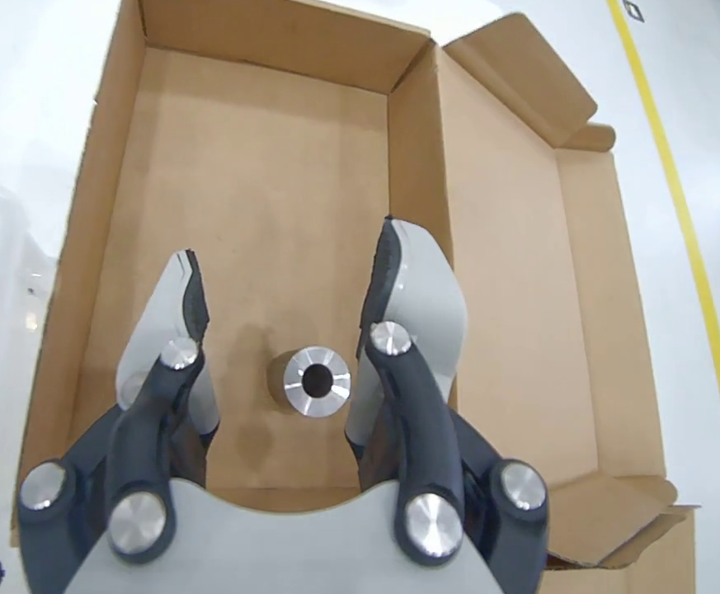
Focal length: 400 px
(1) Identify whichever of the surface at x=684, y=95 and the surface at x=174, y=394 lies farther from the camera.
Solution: The surface at x=684, y=95.
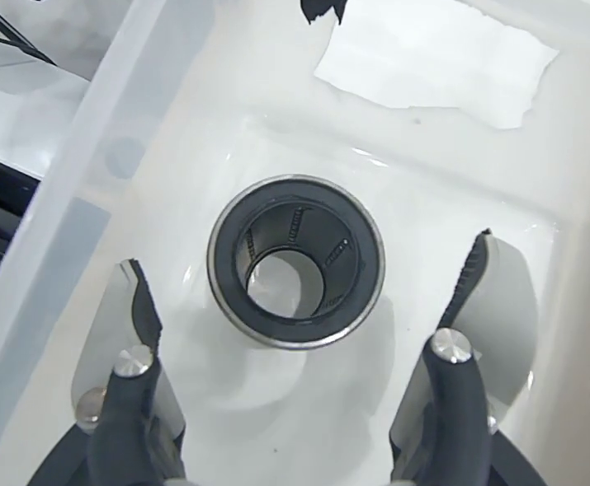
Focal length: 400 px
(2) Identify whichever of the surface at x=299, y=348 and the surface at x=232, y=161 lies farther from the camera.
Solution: The surface at x=232, y=161.
